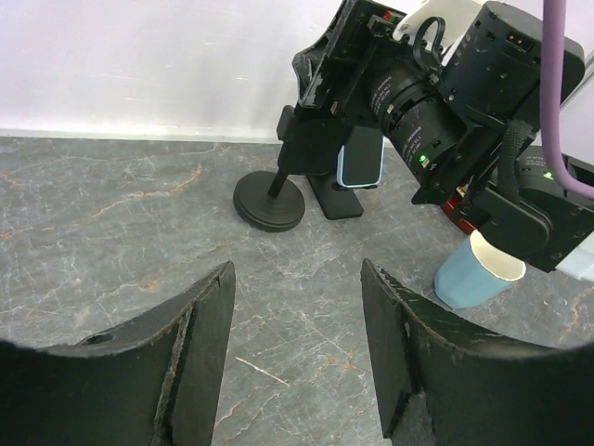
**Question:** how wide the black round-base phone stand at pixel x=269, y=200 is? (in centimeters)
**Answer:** 11.0

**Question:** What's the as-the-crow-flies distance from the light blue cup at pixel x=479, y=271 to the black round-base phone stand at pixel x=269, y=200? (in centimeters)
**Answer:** 30.5

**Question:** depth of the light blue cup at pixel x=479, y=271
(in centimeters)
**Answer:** 46.2

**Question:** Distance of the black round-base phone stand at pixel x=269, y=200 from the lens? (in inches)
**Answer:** 21.7

